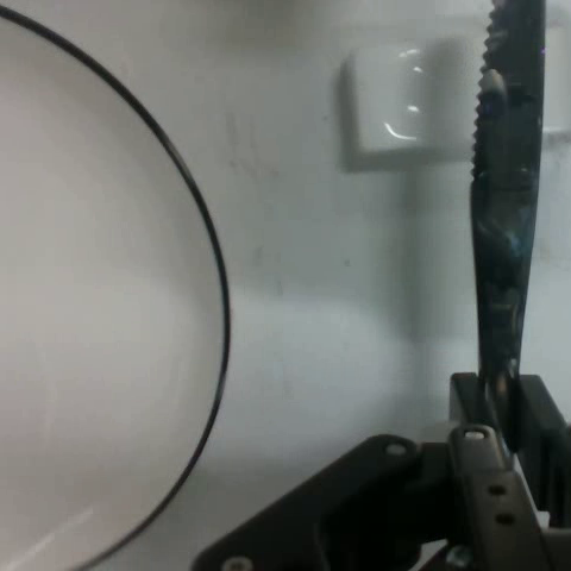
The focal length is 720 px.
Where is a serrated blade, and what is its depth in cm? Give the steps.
Pixel: (509, 112)
Edges: (471, 187), (536, 191)
Span in the image = sqrt((536 - 471)^2 + (191 - 187)^2) = 65 px
Real span ≈ 1.5 cm
Depth = focal length * real span / span in the image = 720 * 1.5 / 65 = 16.6 cm
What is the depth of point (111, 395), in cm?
24.3
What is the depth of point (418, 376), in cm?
25.0
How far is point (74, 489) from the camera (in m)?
0.25
